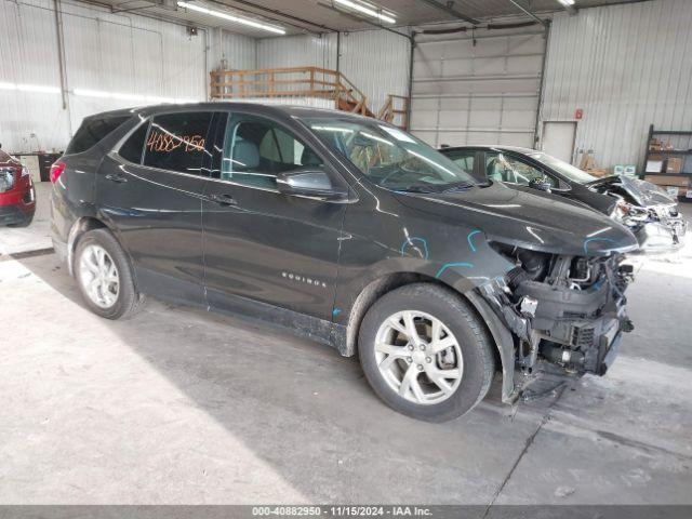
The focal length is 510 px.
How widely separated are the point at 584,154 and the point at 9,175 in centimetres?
1519

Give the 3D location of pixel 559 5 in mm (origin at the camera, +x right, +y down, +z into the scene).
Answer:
(6375, -7569, 15125)

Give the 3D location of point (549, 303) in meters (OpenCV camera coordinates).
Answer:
(0.98, 0.21, 2.44)

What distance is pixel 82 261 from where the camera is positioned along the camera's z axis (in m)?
3.96

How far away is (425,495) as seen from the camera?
2.14 meters

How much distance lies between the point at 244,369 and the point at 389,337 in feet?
3.41

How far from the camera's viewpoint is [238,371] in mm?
3195

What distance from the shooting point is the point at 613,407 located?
2922 mm

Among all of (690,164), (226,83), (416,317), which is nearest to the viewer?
(416,317)

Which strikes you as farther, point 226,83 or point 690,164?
point 226,83

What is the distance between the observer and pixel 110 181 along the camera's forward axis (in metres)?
3.69

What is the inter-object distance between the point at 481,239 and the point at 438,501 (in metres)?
1.18

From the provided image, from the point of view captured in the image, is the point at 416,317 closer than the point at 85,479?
No

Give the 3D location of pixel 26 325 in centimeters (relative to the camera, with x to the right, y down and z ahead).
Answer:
(-242, 50, 384)

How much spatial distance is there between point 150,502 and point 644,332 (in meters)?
3.86

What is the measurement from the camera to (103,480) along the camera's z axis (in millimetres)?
2164

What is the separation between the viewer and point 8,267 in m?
5.39

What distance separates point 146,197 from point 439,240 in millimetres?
2124

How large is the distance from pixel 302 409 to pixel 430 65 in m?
17.5

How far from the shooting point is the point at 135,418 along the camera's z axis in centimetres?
263

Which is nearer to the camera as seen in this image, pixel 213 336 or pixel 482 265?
pixel 482 265

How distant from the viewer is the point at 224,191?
10.3 feet

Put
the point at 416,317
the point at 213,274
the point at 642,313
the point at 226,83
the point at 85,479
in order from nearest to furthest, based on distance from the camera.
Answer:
the point at 85,479, the point at 416,317, the point at 213,274, the point at 642,313, the point at 226,83
